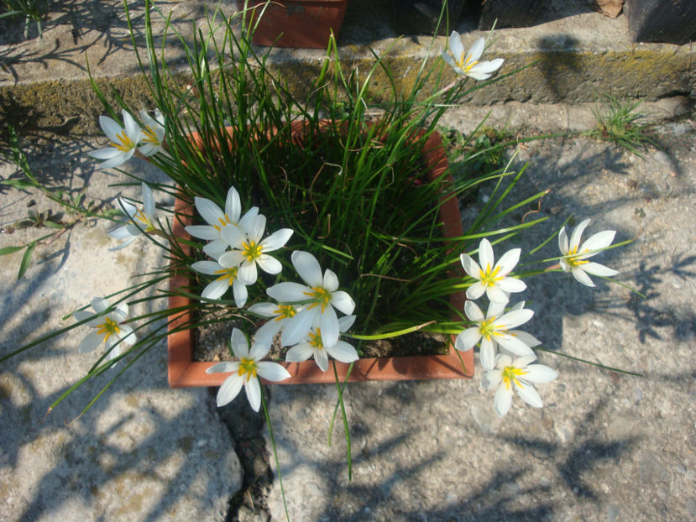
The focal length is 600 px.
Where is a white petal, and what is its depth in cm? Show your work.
Position in the image: (289, 292)
Edges: (266, 292), (311, 291)
Size in the image = sqrt((311 - 266)**2 + (292 - 291)**2) = 45 px
True size ~ 2.6 cm
Distance = focal length * true size / size in the image = 600 * 2.6 / 45 = 34.7 cm
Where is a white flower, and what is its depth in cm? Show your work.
Position in the image: (314, 300)
Edges: (304, 252), (325, 345)
Size in the image = sqrt((325 - 304)**2 + (345 - 252)**2) = 95 px
True size ~ 5.5 cm
Distance = focal length * true size / size in the image = 600 * 5.5 / 95 = 34.7 cm
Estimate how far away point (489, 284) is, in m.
0.384
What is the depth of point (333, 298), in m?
0.352
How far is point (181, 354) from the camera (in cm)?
49.0
